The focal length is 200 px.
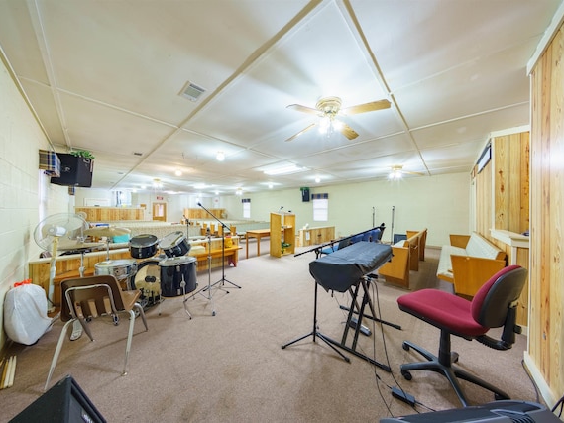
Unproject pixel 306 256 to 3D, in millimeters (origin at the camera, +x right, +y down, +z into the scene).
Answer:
(660, 1232, 5631)

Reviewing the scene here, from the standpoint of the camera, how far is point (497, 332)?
2.29 meters

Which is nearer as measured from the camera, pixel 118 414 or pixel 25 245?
pixel 118 414

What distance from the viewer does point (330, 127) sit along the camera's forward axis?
2.43 m

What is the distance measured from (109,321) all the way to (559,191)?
13.3ft

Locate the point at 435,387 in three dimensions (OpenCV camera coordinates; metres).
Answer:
(1.11, 1.28, 1.51)

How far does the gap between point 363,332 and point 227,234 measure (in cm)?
370

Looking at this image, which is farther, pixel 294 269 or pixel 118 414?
pixel 294 269

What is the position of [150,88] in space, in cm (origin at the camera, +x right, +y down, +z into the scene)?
(-121, -112, 179)

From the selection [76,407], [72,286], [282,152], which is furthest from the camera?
[282,152]

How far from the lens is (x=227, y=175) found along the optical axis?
613 cm

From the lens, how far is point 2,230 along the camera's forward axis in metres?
1.57

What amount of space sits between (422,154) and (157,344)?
16.6ft

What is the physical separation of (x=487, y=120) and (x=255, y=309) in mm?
3736

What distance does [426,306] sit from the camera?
151 centimetres

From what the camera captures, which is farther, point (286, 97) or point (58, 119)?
point (58, 119)

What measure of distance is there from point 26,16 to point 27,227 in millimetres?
2101

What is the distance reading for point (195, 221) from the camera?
26.9 feet

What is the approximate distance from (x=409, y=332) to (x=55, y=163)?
4.67 metres

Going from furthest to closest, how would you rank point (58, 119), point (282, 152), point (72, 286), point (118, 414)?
point (282, 152), point (58, 119), point (72, 286), point (118, 414)

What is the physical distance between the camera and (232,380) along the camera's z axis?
4.93 feet

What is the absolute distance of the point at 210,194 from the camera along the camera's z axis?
12.5m

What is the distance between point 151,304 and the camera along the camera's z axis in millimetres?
2640
